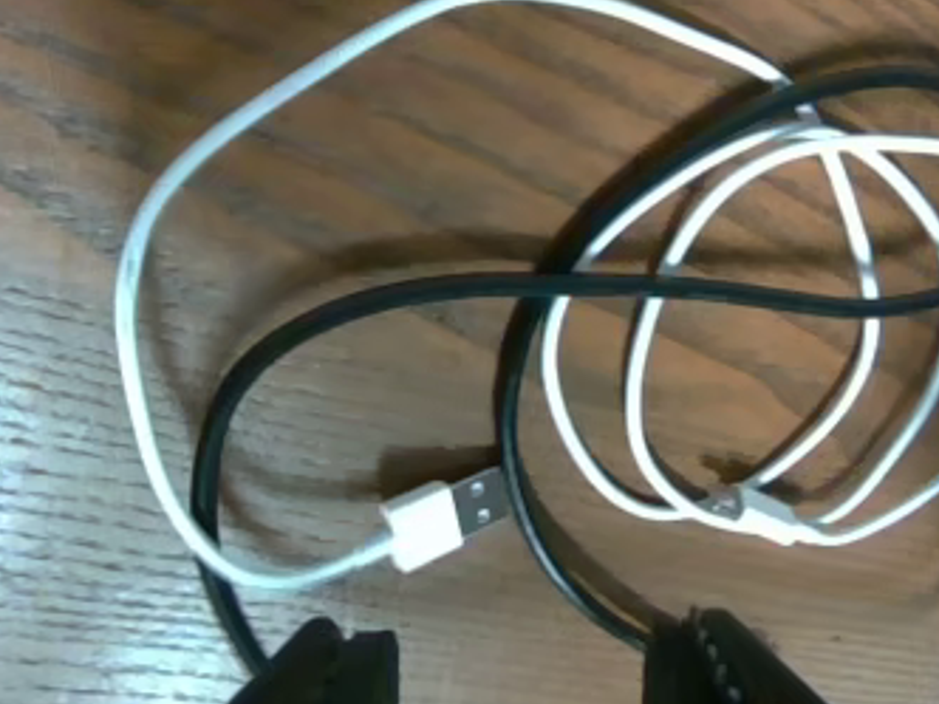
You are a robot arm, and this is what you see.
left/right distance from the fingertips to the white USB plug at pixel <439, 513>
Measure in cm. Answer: 1.2cm to the left
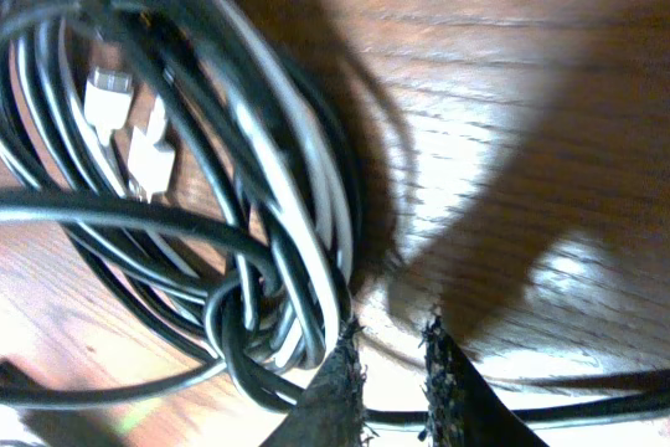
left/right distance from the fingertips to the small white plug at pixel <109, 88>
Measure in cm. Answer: 7.6cm to the left
